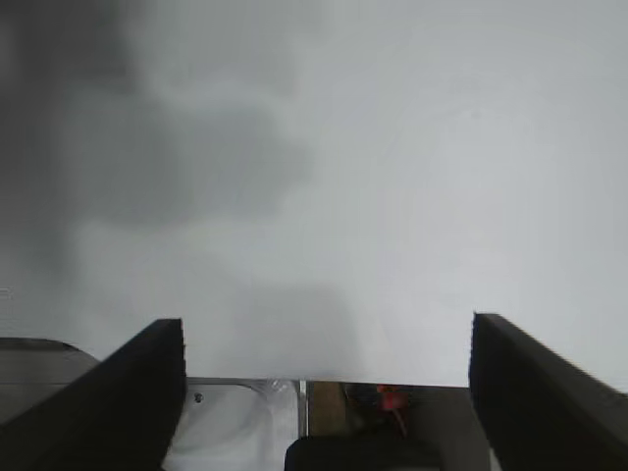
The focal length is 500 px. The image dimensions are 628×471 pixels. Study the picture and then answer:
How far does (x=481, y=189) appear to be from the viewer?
0.283 metres

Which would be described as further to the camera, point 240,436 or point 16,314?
point 240,436

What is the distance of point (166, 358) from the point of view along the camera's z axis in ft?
0.351

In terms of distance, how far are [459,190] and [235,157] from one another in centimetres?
12.7

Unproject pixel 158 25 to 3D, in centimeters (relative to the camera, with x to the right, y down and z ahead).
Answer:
(-8.2, -10.3, 26.2)

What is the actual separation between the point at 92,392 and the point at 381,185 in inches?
8.52

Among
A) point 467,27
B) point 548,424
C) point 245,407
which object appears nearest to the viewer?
point 548,424

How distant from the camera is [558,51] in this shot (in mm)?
268

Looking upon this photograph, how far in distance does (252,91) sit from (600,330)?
9.63 inches

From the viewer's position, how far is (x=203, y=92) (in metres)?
0.270

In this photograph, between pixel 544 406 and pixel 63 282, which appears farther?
pixel 63 282

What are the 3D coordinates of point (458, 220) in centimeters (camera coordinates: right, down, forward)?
(8.0, -0.2, 28.7)

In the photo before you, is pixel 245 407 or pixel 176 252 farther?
pixel 245 407

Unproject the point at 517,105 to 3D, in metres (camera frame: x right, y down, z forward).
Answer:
(0.108, -0.064, 0.273)

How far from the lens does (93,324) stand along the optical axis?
298 mm

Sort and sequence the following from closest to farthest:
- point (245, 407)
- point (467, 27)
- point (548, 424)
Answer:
point (548, 424)
point (467, 27)
point (245, 407)

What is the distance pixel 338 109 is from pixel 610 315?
0.201 meters

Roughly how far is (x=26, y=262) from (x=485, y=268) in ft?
0.864

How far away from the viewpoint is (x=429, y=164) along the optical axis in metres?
0.280

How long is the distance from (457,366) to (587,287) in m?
0.088

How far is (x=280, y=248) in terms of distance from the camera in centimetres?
28.9

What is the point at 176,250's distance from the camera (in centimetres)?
28.8

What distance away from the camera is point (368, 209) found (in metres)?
0.285
